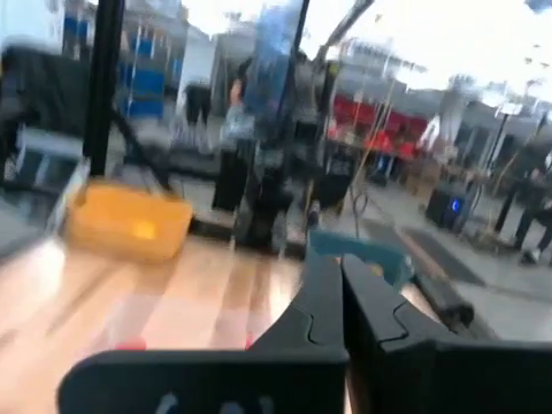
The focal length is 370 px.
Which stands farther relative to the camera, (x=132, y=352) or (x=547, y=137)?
(x=547, y=137)

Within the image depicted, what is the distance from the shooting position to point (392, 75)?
406.2cm

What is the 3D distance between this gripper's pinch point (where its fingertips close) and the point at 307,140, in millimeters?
558

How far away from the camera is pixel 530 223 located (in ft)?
13.17

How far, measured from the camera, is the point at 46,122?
1.71 meters

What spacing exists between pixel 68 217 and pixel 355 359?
0.68 meters

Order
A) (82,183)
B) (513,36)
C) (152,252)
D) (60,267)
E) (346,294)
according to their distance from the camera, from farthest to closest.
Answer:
(513,36) > (82,183) > (152,252) > (60,267) > (346,294)

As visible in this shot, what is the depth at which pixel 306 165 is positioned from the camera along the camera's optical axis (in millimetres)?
595

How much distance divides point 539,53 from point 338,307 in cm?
486.5

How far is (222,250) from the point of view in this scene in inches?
29.99

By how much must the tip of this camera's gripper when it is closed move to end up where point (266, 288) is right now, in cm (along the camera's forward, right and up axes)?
(54.7, -3.2, -12.3)

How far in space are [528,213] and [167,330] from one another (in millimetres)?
4616

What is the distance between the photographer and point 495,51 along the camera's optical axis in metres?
3.83

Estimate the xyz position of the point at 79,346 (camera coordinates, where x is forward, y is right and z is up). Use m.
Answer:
(0.427, -0.221, -0.158)

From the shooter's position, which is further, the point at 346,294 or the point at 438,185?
the point at 438,185

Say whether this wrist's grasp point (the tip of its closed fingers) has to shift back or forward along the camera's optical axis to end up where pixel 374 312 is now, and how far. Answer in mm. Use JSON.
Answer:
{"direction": "back", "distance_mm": 39}

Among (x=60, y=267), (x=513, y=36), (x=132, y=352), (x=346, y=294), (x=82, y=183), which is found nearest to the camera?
(x=132, y=352)

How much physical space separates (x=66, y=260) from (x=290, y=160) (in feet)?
1.26

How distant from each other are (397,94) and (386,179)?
97.4cm

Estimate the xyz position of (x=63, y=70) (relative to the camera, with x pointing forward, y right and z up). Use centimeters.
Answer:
(167.6, -93.0, 59.9)

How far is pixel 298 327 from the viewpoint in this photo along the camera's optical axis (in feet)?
0.21

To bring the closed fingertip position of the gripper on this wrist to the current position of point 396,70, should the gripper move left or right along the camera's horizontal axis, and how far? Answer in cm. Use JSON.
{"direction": "right", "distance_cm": 131.7}

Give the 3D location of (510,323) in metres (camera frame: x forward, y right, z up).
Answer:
(2.527, 1.661, -0.828)

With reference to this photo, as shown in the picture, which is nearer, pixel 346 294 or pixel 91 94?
pixel 346 294

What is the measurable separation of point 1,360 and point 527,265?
4722 mm

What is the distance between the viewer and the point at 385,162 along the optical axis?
4328 mm

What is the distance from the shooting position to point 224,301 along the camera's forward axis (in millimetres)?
581
